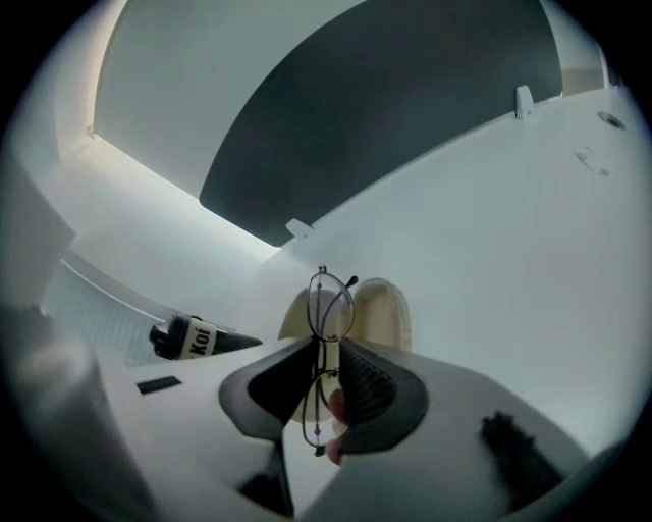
Does point 252,218 lie beyond 10 centimetres of the camera? Write 1 for yes and 0 for no.
1
Give an estimate of the distance between point 254,248 and point 253,122. Answer in centimetres. Number only.
51.8
For this photo, is point 253,122 or point 334,184 closer to the camera?
point 253,122
How long would a straight line from point 390,240 to point 252,218 be (centimetres)? Number only.
29.6
Hey, which is nearer the camera, point 254,248 or point 390,240?
point 390,240
Estimate depth: point 304,131. Answer in centimetres. Number only.
18.6
What's the distance to point 439,168 from the camera position (centimetres)? Number only.
17.8
